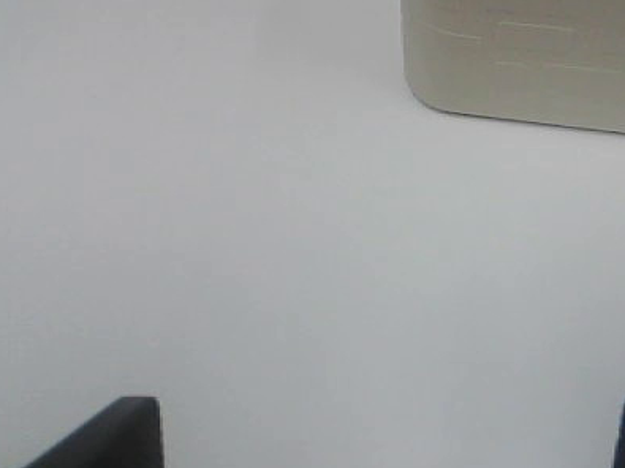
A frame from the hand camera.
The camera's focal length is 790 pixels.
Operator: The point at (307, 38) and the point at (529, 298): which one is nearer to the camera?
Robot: the point at (529, 298)
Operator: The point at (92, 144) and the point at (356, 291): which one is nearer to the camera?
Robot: the point at (356, 291)
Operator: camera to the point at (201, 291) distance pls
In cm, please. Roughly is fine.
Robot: about 40 centimetres
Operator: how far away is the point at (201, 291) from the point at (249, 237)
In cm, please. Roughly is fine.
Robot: about 4 centimetres
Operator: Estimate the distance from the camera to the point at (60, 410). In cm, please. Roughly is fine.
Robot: about 36 centimetres
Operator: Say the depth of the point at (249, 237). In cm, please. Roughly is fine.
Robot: about 42 centimetres
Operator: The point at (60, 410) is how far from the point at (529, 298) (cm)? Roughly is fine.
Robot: about 22 centimetres
